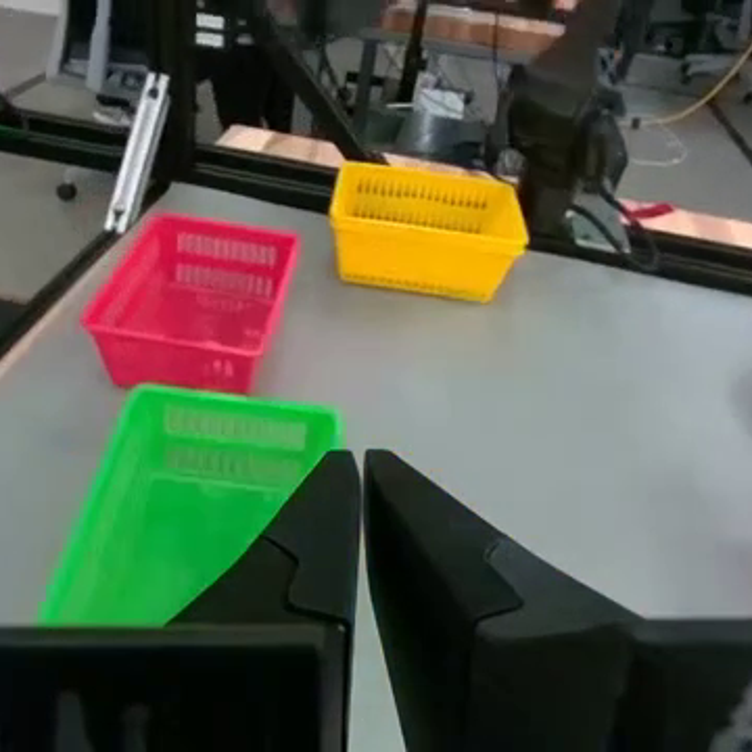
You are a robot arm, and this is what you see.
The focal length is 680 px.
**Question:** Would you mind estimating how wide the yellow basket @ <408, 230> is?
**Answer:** About 14.9 centimetres.

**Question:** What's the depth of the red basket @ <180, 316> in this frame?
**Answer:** About 50.4 centimetres.

